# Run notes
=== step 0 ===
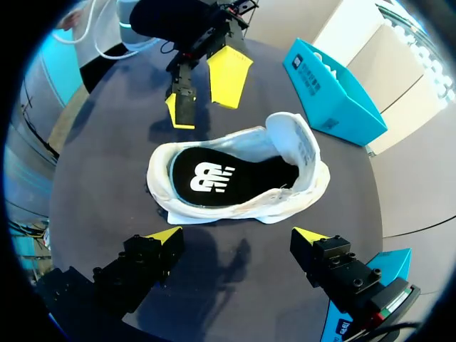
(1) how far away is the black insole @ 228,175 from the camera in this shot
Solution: Approx. 0.169m.
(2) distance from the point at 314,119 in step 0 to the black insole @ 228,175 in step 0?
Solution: Approx. 0.309m.
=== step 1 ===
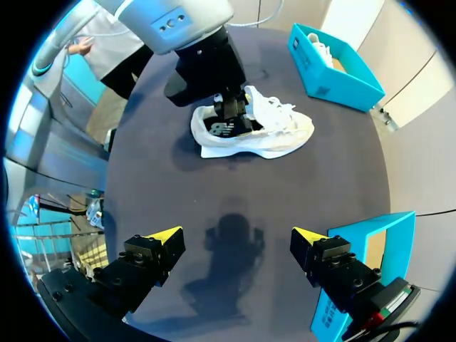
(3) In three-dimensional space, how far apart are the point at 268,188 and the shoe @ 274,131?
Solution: Approx. 0.130m.
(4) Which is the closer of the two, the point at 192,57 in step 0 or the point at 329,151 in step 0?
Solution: The point at 192,57 in step 0.
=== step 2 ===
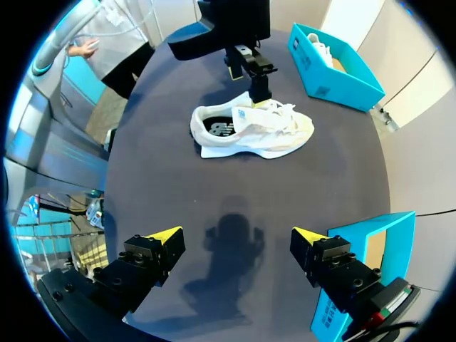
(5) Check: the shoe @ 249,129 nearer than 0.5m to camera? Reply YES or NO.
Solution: YES.
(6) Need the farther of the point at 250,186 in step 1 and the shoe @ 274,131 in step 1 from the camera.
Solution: The point at 250,186 in step 1.
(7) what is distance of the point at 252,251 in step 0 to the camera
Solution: Approx. 0.215m.
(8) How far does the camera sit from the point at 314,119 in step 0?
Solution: Approx. 0.339m.
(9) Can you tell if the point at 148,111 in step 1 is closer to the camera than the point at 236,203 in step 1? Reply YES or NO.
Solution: NO.
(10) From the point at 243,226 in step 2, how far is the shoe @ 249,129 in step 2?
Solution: Approx. 0.204m.
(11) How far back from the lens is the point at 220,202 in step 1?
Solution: Approx. 0.332m.
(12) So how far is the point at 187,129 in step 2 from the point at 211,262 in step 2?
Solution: Approx. 0.336m.
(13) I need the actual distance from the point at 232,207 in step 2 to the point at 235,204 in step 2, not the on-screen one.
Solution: Approx. 0.010m.
